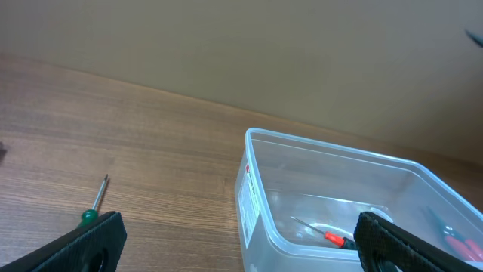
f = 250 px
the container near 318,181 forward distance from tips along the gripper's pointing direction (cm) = 25
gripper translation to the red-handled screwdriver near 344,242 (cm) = 14 to the right, 20 down, 16 forward
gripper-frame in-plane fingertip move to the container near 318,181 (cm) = 12 to the right, 17 down
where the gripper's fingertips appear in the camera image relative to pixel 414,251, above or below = above
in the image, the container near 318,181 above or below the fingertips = above
